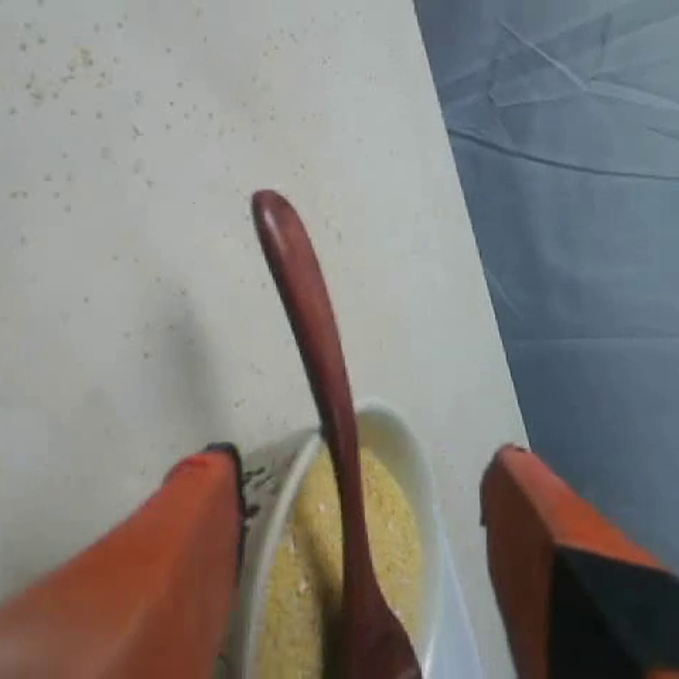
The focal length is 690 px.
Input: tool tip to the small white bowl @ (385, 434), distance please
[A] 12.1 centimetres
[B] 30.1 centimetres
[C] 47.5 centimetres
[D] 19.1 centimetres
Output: [A]
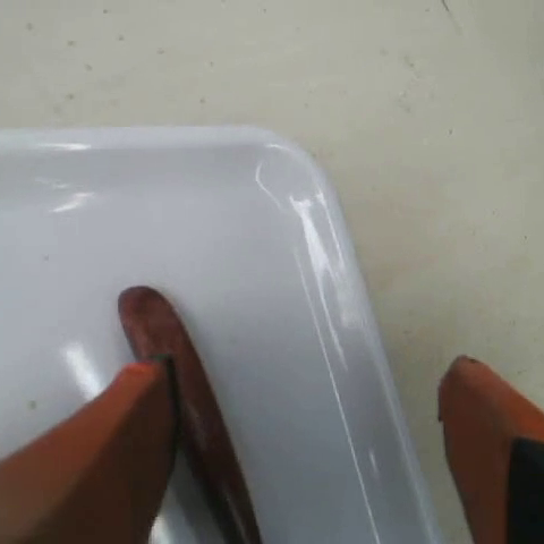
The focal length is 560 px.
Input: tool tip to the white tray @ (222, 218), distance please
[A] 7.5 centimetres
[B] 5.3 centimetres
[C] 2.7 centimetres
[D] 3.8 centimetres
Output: [A]
